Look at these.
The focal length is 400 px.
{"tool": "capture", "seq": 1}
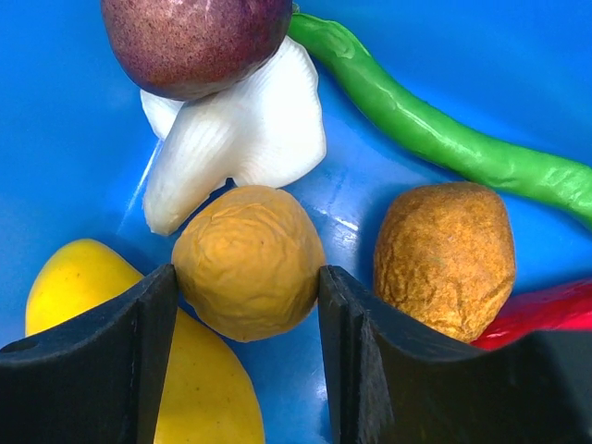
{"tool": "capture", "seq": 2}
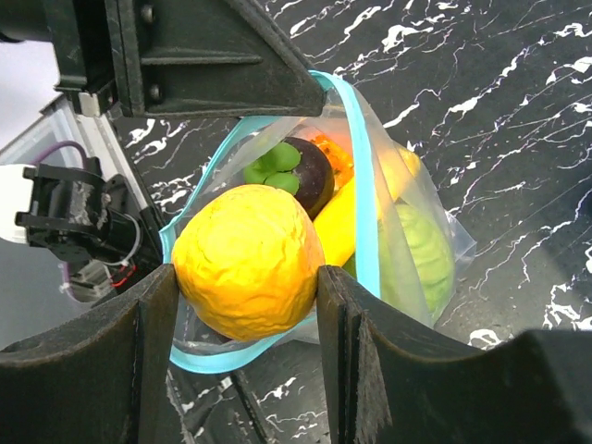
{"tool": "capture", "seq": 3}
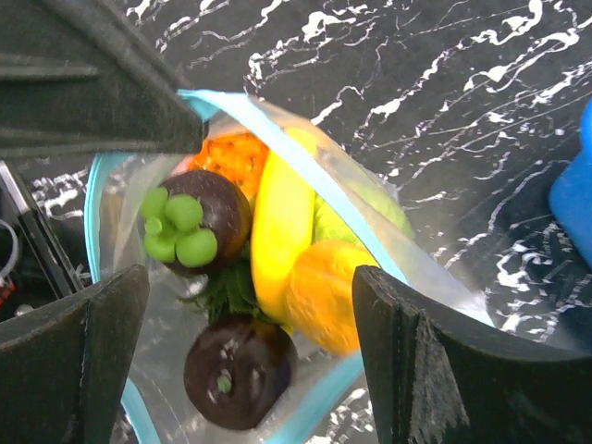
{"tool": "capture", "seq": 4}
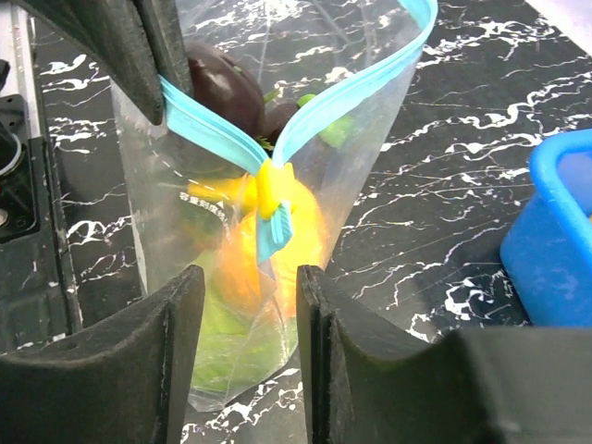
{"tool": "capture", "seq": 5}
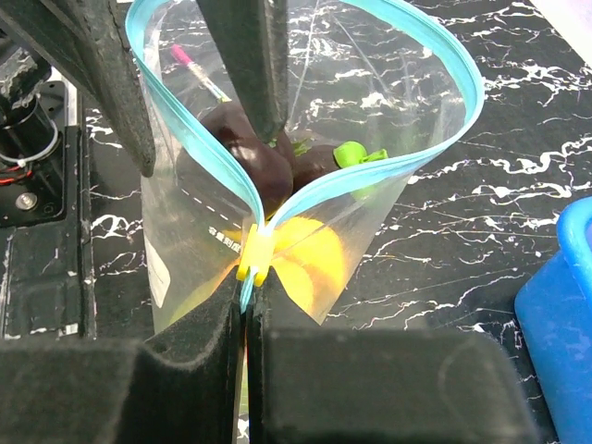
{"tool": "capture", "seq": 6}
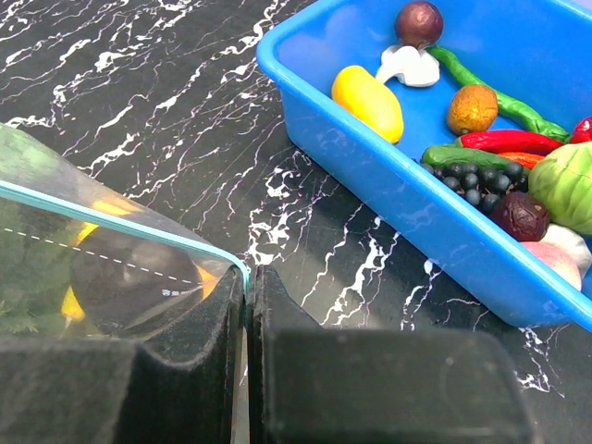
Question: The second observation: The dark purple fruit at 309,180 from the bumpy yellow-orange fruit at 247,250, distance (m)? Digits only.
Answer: 0.157

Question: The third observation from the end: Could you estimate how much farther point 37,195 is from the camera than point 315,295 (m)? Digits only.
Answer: 0.284

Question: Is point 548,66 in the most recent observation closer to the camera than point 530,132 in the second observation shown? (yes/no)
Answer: No

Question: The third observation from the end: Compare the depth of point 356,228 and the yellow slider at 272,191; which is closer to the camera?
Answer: yellow slider at 272,191

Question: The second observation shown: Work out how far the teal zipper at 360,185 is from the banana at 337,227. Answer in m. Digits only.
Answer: 0.102

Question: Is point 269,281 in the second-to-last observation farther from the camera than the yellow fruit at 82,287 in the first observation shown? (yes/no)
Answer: No

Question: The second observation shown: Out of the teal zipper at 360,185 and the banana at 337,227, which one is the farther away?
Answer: banana

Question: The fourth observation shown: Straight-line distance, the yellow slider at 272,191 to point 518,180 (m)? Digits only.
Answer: 0.423

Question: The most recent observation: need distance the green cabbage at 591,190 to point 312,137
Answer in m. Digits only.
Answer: 0.258

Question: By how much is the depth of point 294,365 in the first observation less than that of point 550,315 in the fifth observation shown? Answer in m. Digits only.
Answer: 0.147

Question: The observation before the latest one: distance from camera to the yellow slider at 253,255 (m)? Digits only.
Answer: 0.125

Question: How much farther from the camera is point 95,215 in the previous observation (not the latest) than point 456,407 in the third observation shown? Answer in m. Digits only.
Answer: 0.322

